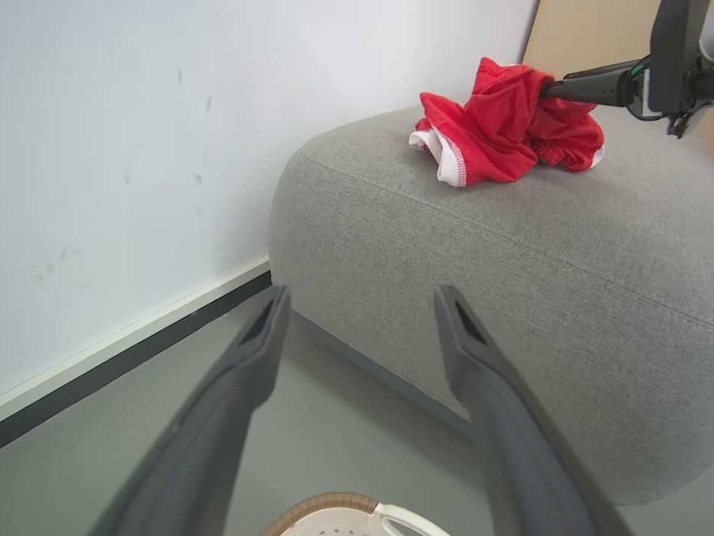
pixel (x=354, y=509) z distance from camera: 29 centimeters
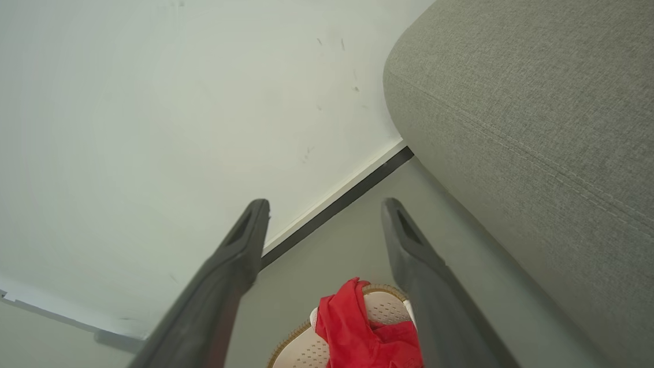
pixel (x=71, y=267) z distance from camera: 77 centimeters
